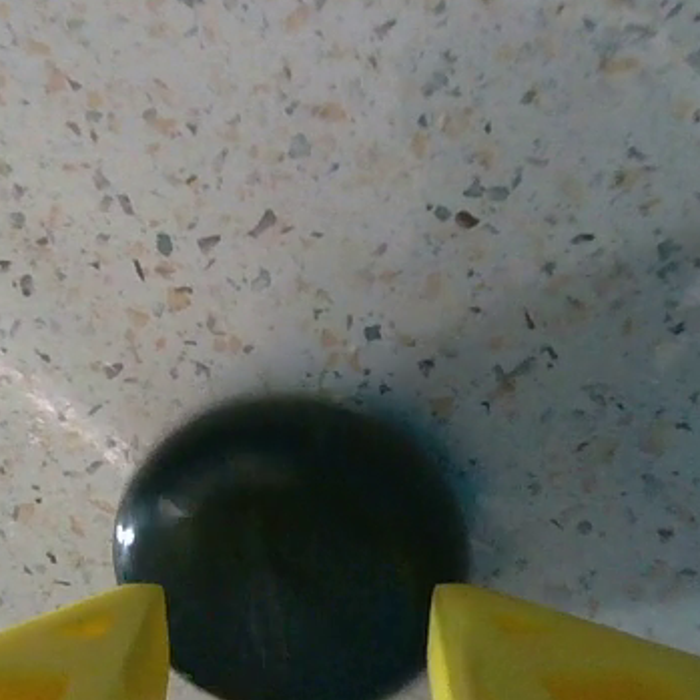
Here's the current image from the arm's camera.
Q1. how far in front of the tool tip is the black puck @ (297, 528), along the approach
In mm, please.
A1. 8

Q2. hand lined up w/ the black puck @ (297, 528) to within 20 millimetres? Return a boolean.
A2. true

